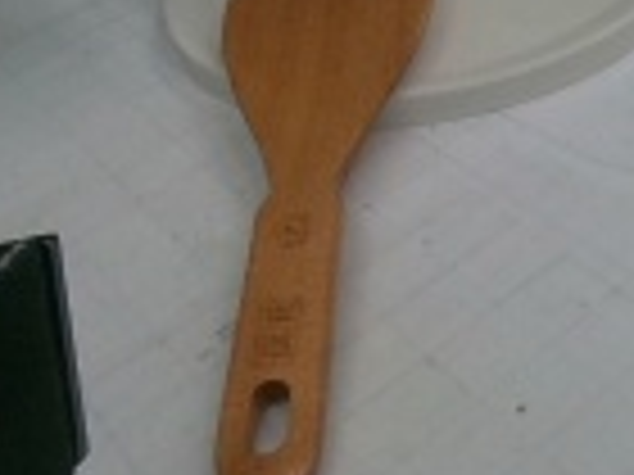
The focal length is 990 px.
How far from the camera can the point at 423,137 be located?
310 millimetres

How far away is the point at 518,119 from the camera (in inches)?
12.01

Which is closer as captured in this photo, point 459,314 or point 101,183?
point 459,314

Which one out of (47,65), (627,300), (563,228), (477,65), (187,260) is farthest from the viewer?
(47,65)

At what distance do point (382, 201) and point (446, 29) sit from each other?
7.6 centimetres

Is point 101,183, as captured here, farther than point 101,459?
Yes

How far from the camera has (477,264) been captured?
264 mm

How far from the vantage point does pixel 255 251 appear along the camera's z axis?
0.267 m

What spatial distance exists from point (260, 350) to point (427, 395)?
42 millimetres

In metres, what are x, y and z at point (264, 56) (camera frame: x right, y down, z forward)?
(-0.016, -0.060, 0.330)

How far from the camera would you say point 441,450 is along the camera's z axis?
0.734ft

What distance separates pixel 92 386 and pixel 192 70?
0.452ft

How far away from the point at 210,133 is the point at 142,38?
8.1cm

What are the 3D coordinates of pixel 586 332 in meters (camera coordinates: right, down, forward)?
(0.067, 0.023, 0.237)

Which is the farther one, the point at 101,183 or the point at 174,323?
the point at 101,183

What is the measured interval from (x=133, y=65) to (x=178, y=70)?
2.1 centimetres

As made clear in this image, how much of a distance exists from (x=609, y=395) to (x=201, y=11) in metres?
0.230

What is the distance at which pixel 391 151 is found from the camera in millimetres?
309

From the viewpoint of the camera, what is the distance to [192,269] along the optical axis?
0.291 metres

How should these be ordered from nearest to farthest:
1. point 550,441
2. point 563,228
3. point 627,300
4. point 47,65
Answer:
point 550,441 < point 627,300 < point 563,228 < point 47,65

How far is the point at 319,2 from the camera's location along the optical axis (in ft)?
1.121

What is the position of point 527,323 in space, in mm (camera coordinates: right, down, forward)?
(53, 22, 244)

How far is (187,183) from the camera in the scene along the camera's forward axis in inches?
12.68
